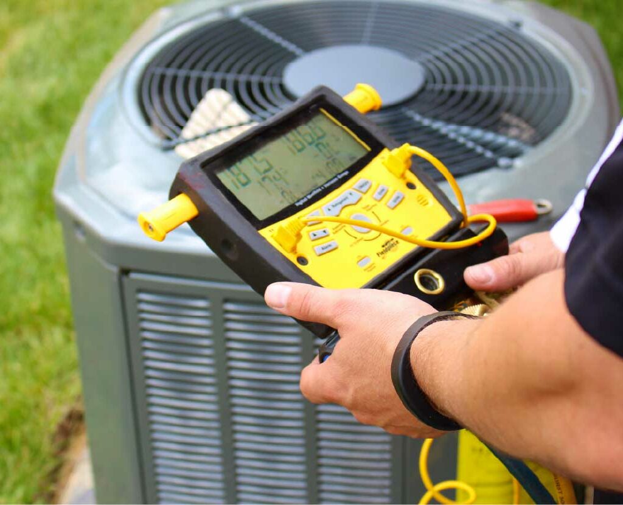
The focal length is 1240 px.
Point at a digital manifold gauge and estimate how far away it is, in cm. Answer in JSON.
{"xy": [326, 206], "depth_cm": 80.6}
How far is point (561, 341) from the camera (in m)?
0.595
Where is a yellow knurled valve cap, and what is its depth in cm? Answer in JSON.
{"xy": [167, 216], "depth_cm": 74.7}
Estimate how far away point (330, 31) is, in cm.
117.6
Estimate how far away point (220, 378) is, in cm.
96.1
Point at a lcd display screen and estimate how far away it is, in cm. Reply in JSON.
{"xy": [292, 165], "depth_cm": 81.5}
